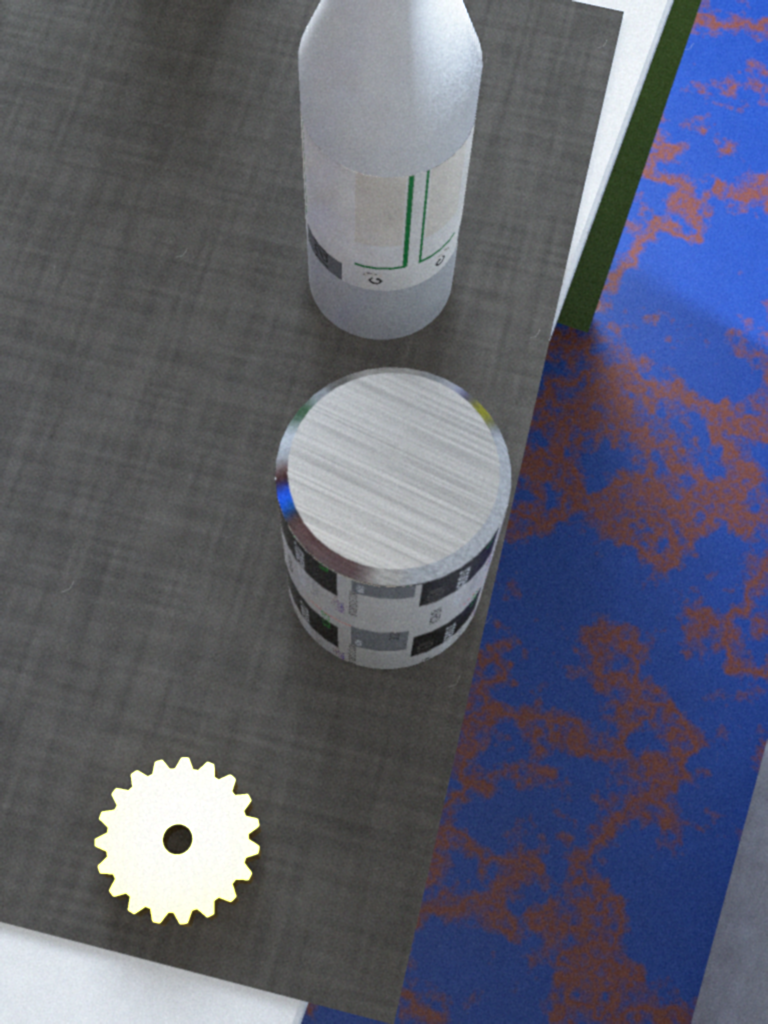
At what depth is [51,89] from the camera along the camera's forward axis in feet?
2.010

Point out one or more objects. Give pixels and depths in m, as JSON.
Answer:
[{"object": "gear", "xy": [152, 830], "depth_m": 0.486}]

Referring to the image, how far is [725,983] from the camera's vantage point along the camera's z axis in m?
1.183

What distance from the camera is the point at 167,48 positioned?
2.040ft

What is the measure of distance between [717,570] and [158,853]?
101.4 cm

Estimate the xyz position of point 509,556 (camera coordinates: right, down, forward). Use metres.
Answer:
(0.126, 0.045, 1.407)

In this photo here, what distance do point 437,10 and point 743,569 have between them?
3.511ft

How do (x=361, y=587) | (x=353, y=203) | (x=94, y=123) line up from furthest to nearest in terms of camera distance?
(x=94, y=123) > (x=353, y=203) > (x=361, y=587)

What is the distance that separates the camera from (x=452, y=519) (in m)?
0.428

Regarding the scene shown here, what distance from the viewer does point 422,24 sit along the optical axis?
41.7 cm

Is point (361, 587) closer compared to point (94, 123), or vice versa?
point (361, 587)

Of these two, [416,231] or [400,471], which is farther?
[416,231]

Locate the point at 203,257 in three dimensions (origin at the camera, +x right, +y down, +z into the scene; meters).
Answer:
(-0.076, -0.106, 0.585)

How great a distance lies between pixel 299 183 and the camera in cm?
59.9

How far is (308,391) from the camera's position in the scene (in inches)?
22.20

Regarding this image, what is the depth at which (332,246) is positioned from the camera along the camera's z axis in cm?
51.9

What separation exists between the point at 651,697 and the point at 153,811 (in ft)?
3.078

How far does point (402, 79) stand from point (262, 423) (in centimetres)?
17.1
